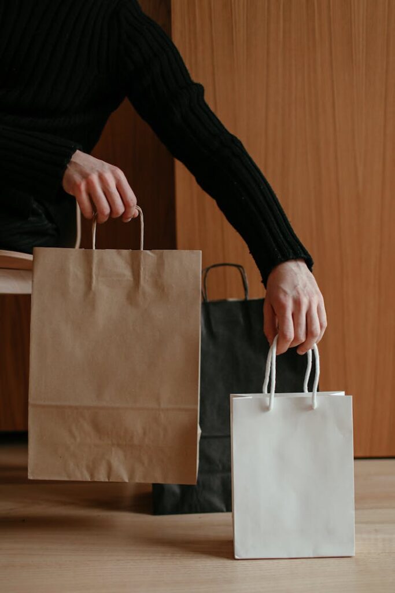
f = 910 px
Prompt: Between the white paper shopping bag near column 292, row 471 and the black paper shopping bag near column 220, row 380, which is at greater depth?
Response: black paper shopping bag

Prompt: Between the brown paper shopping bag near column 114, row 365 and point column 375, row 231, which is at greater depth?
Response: point column 375, row 231

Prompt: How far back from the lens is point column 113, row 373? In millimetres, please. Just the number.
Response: 1211

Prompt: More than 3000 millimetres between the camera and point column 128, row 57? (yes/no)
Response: no

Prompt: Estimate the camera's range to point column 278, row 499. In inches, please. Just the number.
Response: 45.9

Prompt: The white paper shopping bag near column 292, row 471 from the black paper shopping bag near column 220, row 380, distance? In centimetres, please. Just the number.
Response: 30.0

